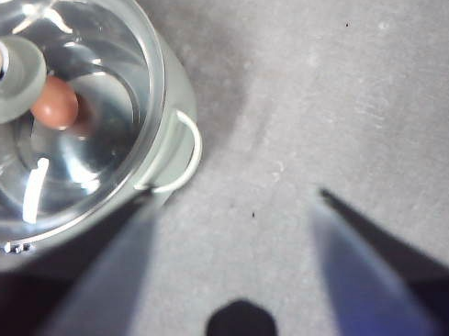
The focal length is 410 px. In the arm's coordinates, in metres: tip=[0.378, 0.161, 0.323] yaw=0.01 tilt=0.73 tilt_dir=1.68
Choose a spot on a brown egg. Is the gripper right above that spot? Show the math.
Brown egg: at (55, 105)
Going straight down, the gripper lands at: (258, 244)
Offset right in the picture ≈ -0.184 m
Offset up in the picture ≈ 0.117 m
Picture right, in the arm's axes = (cos(yaw), sin(yaw)) = (cos(0.01), sin(0.01)) = (1.000, 0.010)
Picture up, in the arm's axes = (-sin(yaw), cos(yaw)) = (-0.010, 1.000)
Move = offset right × picture right + offset up × picture up = -0.184 × (1.000, 0.010) + 0.117 × (-0.010, 1.000) = (-0.185, 0.115) m
Target = tip + move = (0.378, 0.161) + (-0.185, 0.115) = (0.193, 0.276) m
Length of the move = √((-0.185)² + 0.115²) = 0.218 m
Lined up (within 0.02 m)? 0.218 ≥ 0.02, so no
